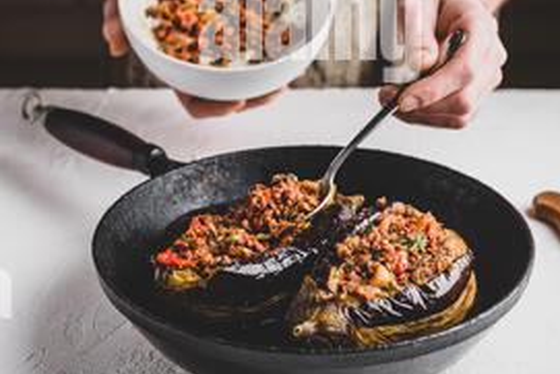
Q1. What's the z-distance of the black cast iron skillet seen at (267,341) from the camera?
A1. In camera coordinates, the black cast iron skillet seen at (267,341) has a depth of 1.053 m.

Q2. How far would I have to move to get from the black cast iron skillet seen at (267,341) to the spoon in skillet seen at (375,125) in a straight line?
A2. A straight line from the black cast iron skillet seen at (267,341) to the spoon in skillet seen at (375,125) would be 0.207 m long.

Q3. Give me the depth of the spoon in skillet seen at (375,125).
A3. The spoon in skillet seen at (375,125) has a depth from the camera of 1.212 m.

